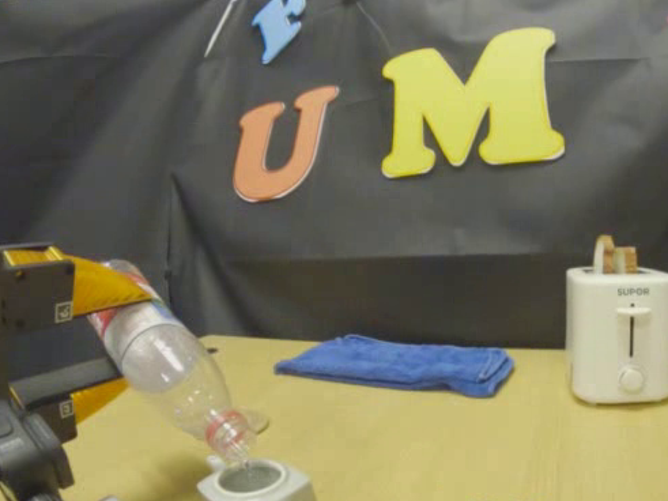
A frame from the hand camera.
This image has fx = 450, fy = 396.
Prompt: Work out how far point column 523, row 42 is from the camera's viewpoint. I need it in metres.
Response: Its depth is about 0.652 metres.

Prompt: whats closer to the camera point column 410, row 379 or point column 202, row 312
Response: Looks like point column 410, row 379.

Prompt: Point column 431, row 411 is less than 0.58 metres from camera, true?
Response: yes

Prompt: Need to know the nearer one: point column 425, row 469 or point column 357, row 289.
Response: Point column 425, row 469 is closer.

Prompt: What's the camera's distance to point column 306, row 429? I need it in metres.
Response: About 0.433 metres.

